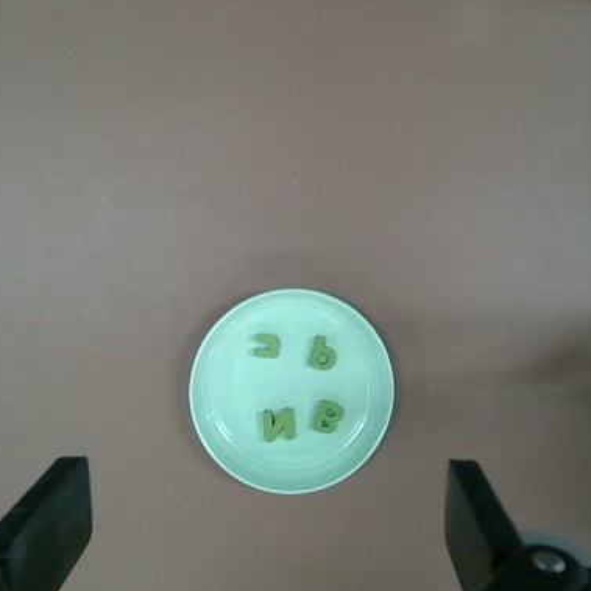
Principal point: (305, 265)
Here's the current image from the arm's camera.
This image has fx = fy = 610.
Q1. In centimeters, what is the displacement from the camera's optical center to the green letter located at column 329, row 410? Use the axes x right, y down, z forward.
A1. (2.4, 14.6, 60.7)

